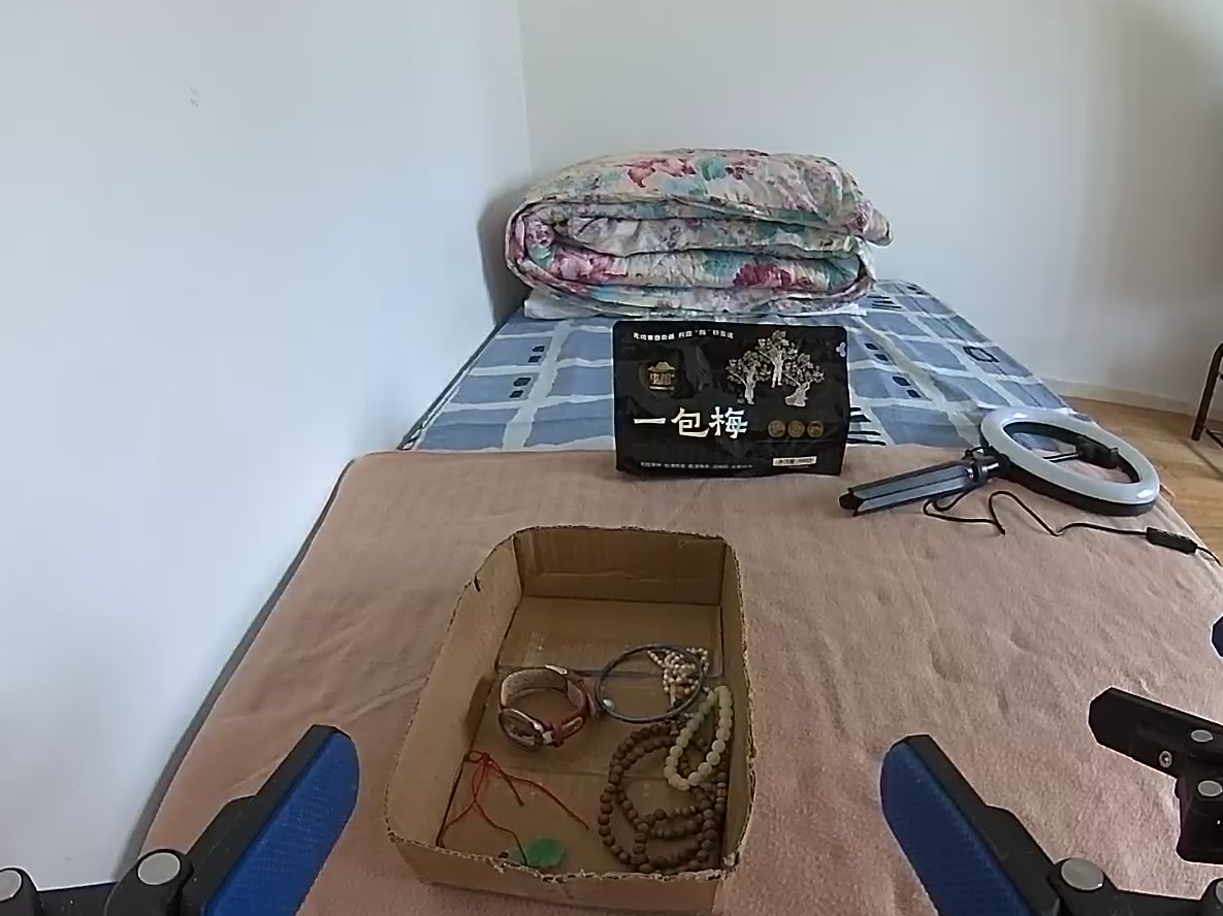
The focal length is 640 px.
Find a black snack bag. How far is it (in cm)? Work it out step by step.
Position in the image: (731, 400)
Endpoints: (731, 322), (731, 477)
Size in pixels = 477 − 322 = 155 px
Actual size ≈ 15.2 cm
Depth = focal length × actual size / size in pixels = 640 × 15.2 / 155 = 62.8 cm
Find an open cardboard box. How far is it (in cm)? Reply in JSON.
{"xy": [447, 710], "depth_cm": 36.0}
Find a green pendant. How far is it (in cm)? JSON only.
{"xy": [545, 851], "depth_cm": 31.2}
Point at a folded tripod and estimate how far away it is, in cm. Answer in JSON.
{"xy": [921, 486], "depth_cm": 57.3}
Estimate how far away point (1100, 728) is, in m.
0.15
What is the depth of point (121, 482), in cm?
33.5
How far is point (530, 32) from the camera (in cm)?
119.9
